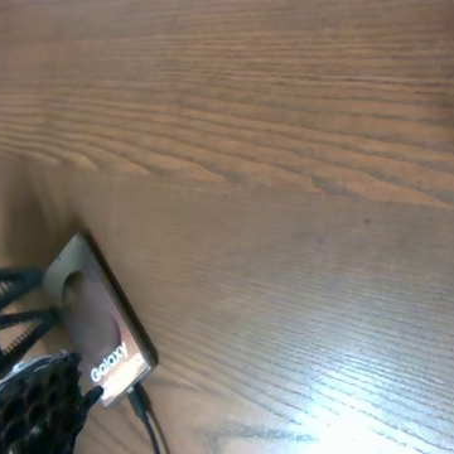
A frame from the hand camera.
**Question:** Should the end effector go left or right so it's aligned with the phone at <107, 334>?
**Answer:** Left

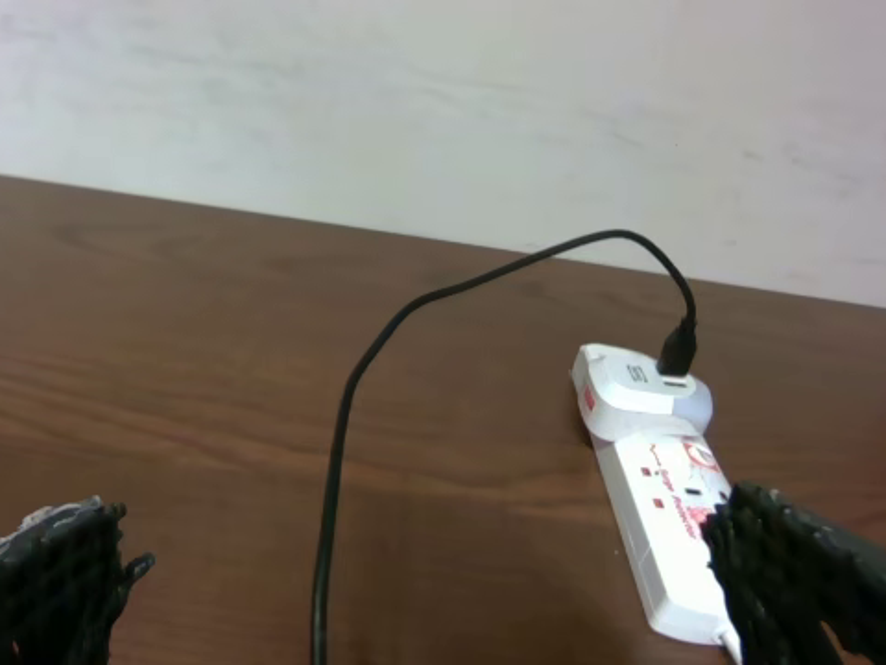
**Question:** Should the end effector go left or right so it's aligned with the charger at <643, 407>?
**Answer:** Right

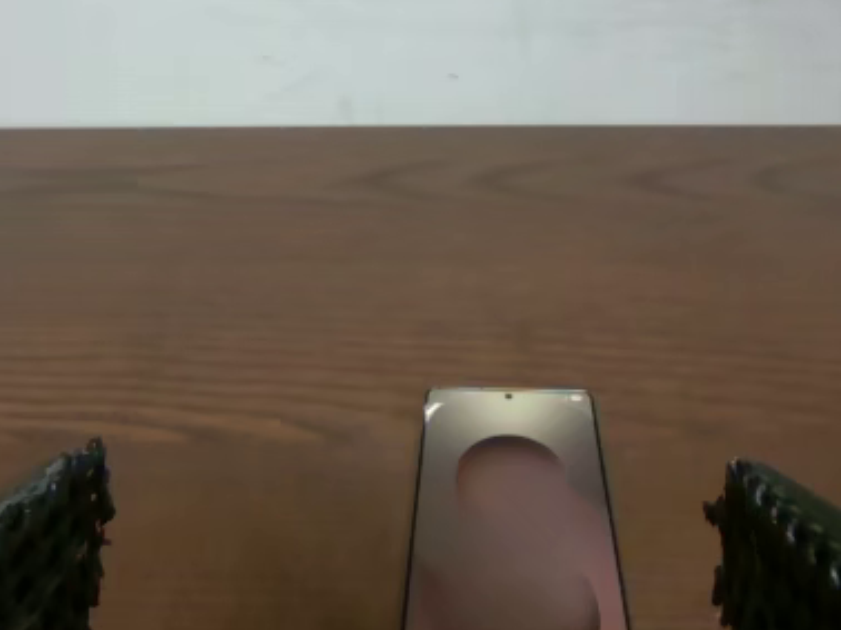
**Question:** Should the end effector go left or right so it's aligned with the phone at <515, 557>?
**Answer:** Right

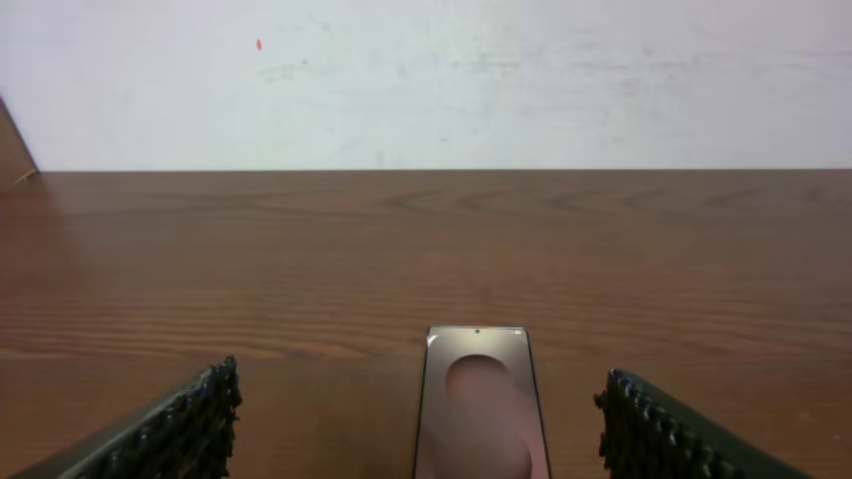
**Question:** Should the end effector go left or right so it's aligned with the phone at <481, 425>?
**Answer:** Right

